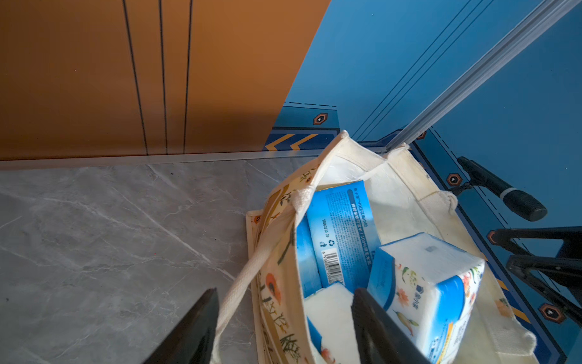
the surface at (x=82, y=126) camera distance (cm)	35.5
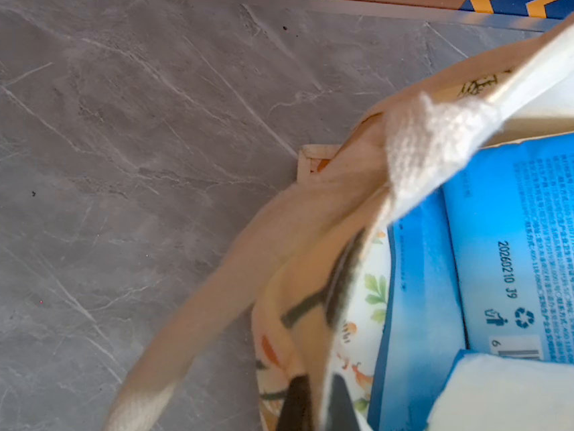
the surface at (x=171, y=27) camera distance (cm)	42.2
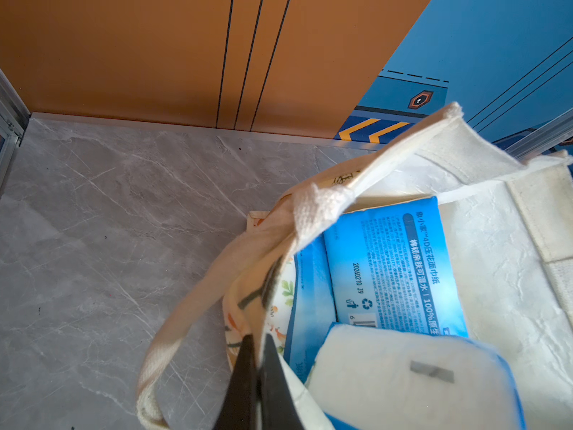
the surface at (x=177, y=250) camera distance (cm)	34.3
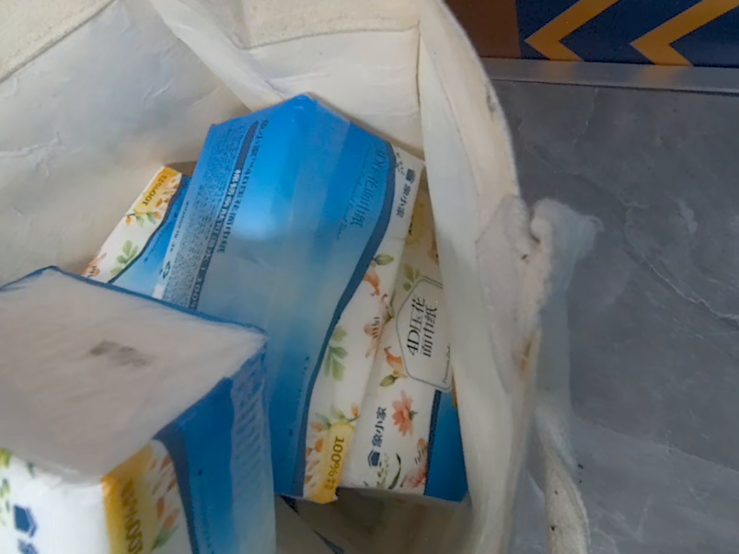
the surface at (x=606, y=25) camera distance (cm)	47.6
